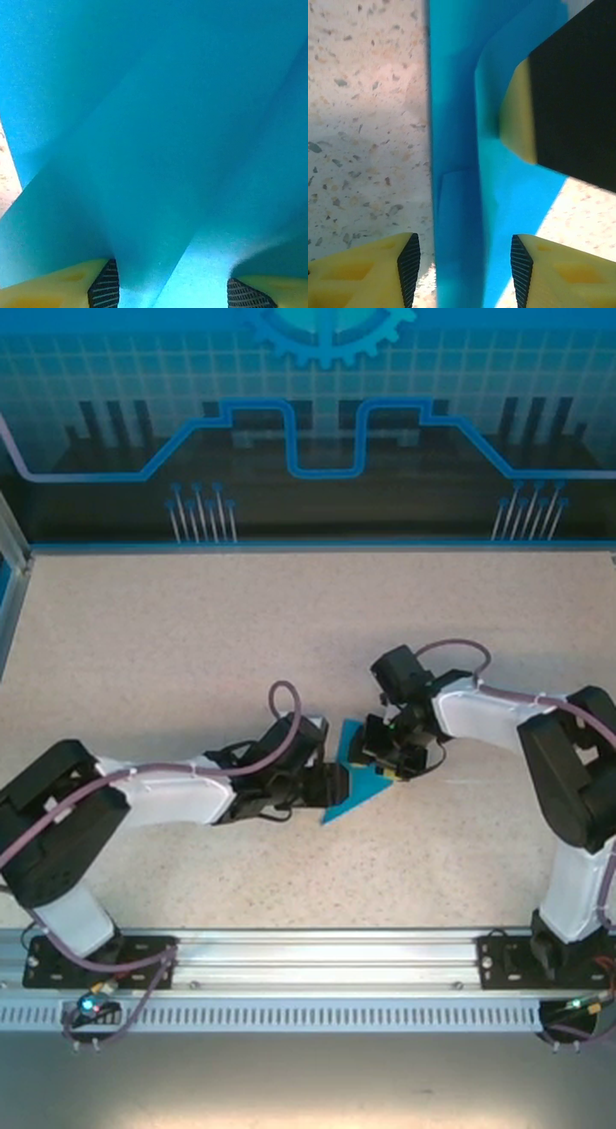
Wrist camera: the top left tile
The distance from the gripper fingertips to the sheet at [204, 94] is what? 5.4 cm
